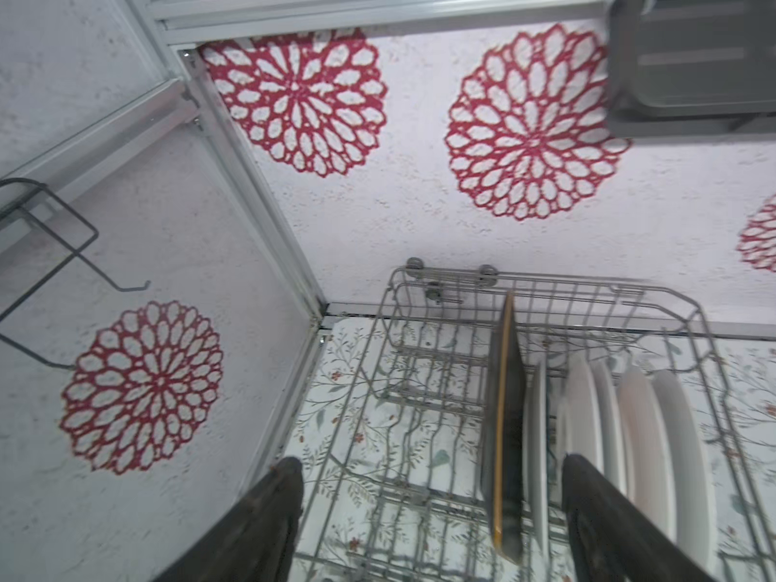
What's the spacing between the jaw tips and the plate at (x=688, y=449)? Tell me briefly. Roughly 26.3 cm.
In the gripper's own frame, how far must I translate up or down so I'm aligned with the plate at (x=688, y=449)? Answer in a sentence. Go 13.1 cm down.
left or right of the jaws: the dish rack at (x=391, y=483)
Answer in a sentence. It's left for the dish rack.
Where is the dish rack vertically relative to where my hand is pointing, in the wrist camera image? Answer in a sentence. Move 31.1 cm down.
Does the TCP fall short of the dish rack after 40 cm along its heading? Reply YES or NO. NO
